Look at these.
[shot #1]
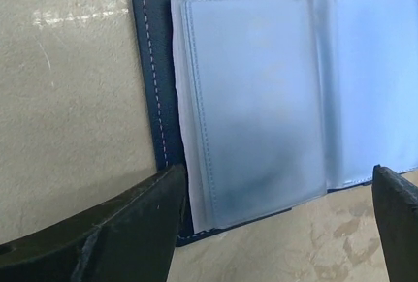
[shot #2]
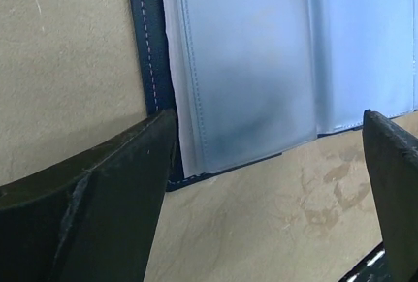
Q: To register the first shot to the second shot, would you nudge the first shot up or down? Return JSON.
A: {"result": "up"}
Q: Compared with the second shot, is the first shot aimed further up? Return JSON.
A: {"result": "yes"}
